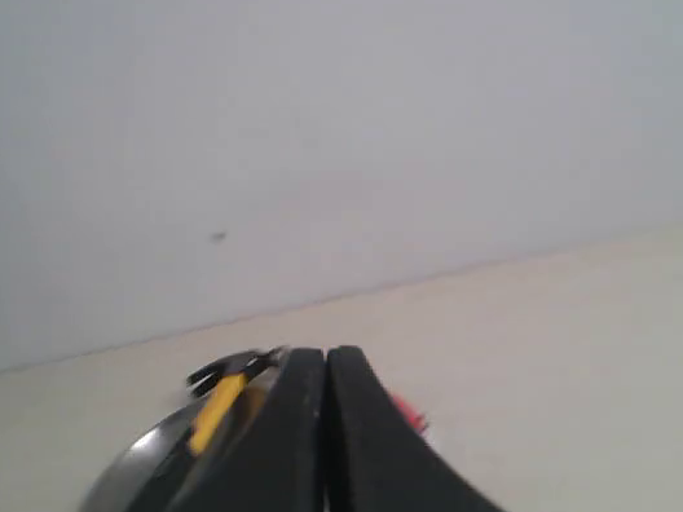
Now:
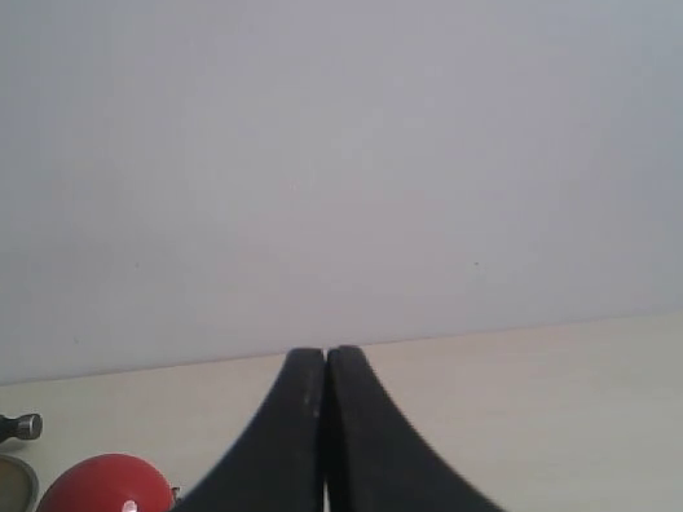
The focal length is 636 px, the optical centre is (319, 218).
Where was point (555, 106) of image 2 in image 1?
out of view
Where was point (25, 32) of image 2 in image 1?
[204, 7]
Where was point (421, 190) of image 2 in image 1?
[632, 81]
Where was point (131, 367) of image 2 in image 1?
[352, 299]
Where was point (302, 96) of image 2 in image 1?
[480, 6]
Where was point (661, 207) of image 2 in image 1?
out of view
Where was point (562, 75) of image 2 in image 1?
out of view
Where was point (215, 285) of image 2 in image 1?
[417, 214]
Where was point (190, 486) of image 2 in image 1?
[430, 410]
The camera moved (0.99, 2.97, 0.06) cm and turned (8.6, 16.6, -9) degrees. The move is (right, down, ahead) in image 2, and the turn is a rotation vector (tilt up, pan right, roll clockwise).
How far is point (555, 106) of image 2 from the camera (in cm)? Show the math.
Same point in image 1: out of view, so can't triangulate
Estimated depth ≈ 64.7 cm
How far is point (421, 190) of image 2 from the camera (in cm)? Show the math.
Same point in image 1: (632, 81)
Lens distortion: small
Without the rotation = (632, 81) rotated by (-8.6, -16.6, 9) degrees = (432, 218)
Disparity in y = 218 - 190 = 28 px
Pixels from centre = 218 - 218 = 0 px
Depth = (focal length * move down - pixels from centre * move ahead) / disparity = (636 * 2.97 - 0 * 0.06) / 28 = (1888.92 - 0) / 28 = 1888.92 / 28 = 67.5 cm
